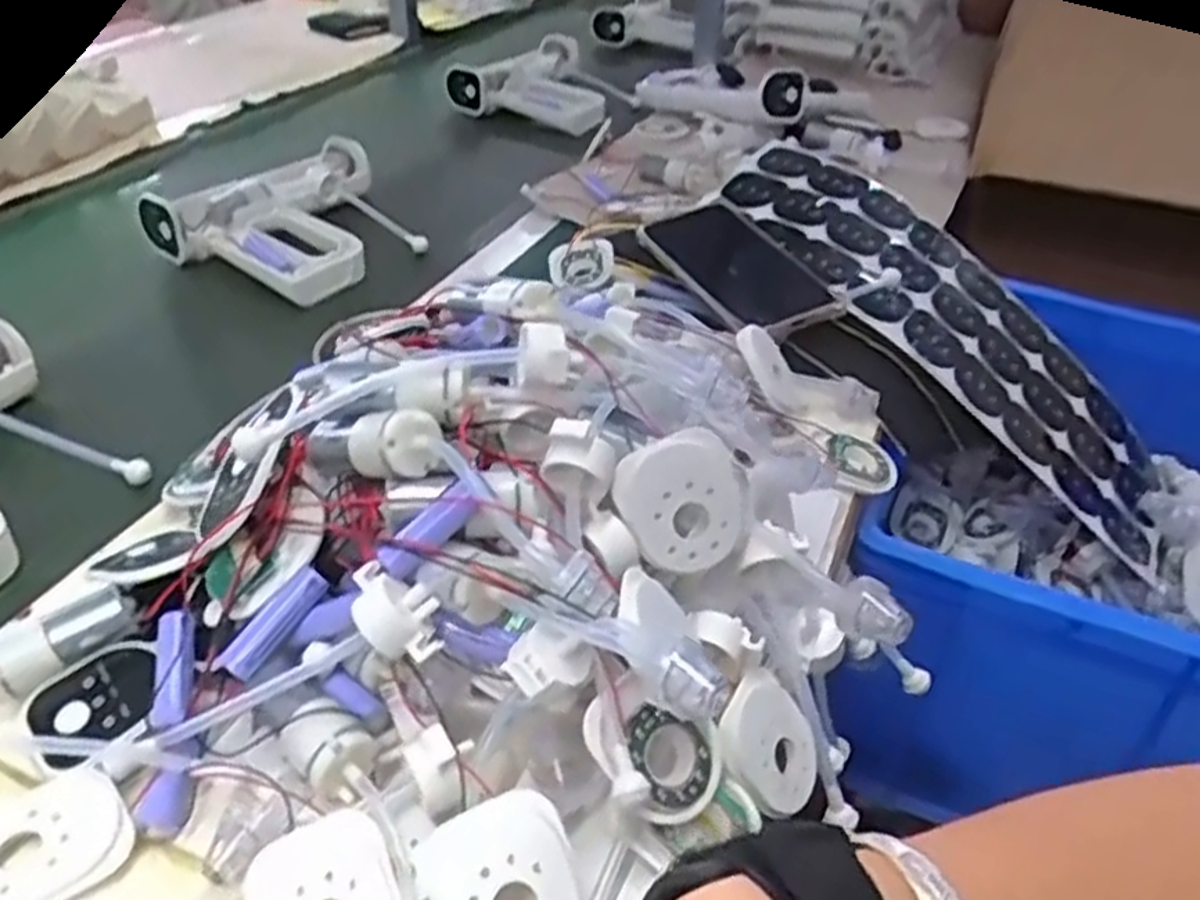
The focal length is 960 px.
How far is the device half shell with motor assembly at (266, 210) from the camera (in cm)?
82.0
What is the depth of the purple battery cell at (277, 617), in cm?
38.7
